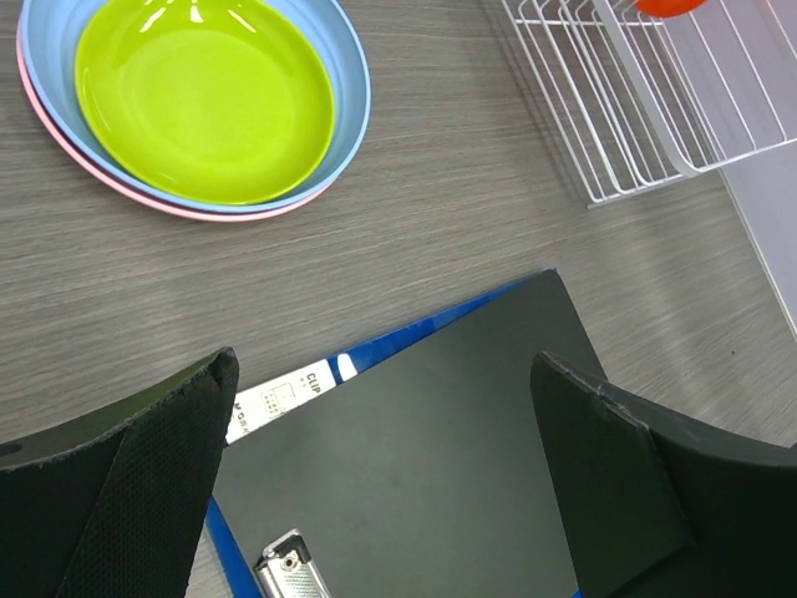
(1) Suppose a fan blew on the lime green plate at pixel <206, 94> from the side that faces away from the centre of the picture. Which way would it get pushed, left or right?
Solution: right
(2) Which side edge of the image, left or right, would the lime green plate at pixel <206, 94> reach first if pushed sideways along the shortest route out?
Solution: left
